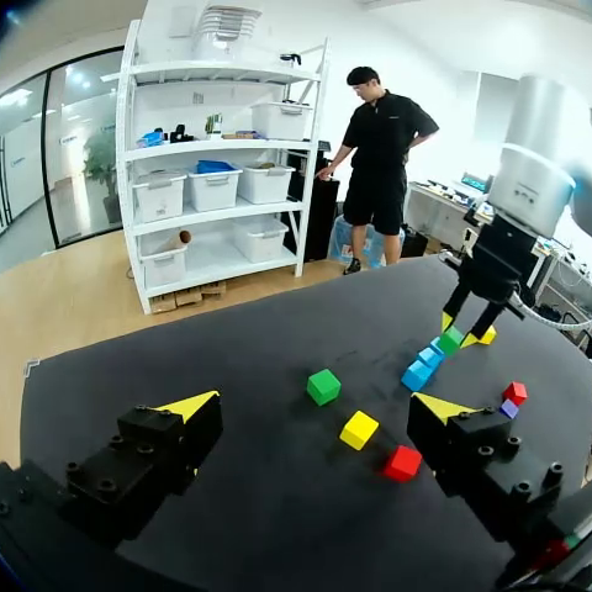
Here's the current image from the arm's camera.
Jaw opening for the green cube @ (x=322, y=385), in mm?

Approx. 40 mm.

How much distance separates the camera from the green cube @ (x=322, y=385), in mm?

Approx. 304 mm.

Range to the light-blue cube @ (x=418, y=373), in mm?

Approx. 335 mm.

